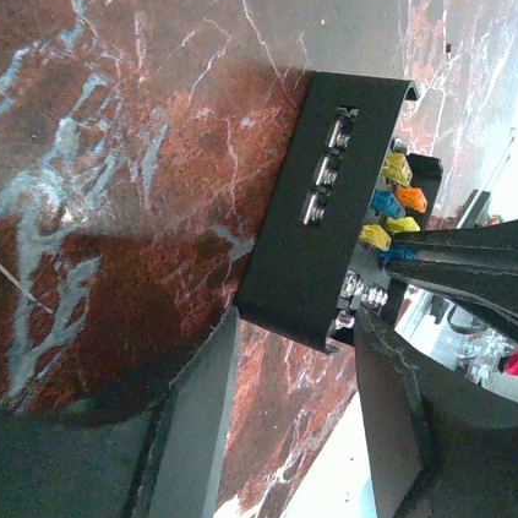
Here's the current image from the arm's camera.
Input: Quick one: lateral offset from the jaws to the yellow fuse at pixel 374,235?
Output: Looks like 3.1cm right.
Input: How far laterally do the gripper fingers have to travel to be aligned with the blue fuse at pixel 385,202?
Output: 3.5cm right, roughly.
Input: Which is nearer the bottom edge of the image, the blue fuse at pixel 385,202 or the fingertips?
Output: The fingertips are closer to the bottom edge than the blue fuse at pixel 385,202.
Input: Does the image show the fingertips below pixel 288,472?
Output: No.
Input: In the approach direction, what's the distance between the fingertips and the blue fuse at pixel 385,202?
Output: Close to 3.3cm.
